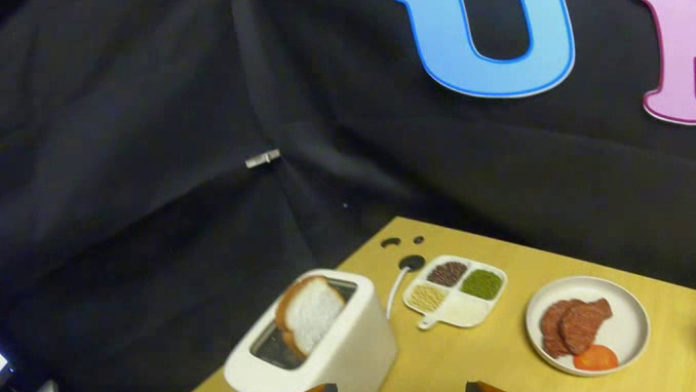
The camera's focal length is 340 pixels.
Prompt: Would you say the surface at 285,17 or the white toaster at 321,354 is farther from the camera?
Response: The surface at 285,17.

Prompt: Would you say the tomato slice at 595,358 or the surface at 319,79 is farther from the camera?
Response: The surface at 319,79.

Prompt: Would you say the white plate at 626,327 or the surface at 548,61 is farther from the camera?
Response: The surface at 548,61.

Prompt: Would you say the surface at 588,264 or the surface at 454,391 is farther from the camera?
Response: The surface at 588,264.

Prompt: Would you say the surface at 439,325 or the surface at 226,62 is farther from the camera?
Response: The surface at 226,62.

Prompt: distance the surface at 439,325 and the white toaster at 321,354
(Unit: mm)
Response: 252 mm.

